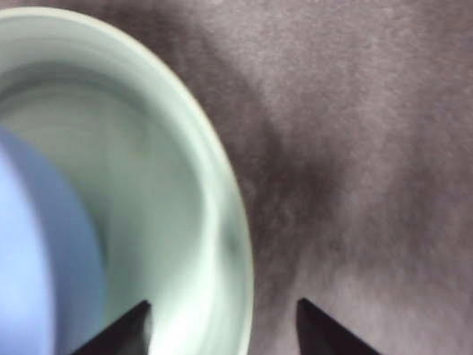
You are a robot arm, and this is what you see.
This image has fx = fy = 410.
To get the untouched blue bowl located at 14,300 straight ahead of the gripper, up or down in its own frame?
It's down in the gripper's frame.
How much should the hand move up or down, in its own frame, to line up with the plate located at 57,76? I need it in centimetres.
Move the gripper 6.4 centimetres up.
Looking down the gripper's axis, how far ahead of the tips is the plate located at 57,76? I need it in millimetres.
The plate located at 57,76: 90 millimetres.
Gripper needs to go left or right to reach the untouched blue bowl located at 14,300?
The answer is left.
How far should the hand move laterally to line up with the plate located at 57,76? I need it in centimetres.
Should be 7.5 centimetres left.
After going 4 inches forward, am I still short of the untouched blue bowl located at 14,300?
no
